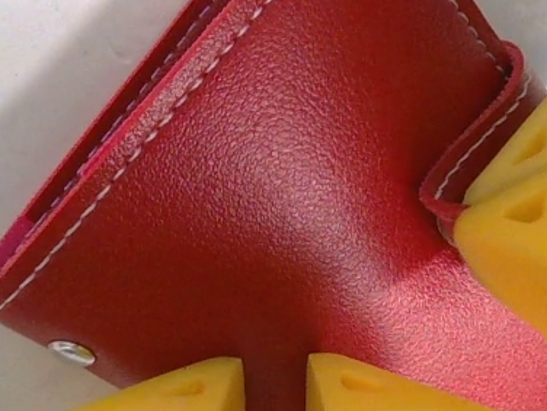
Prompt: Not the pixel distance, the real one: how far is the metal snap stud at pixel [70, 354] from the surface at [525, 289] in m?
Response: about 0.062 metres

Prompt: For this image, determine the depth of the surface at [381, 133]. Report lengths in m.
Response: about 0.085 metres

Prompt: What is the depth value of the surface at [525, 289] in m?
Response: about 0.074 metres

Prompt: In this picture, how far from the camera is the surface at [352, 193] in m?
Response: about 0.086 metres

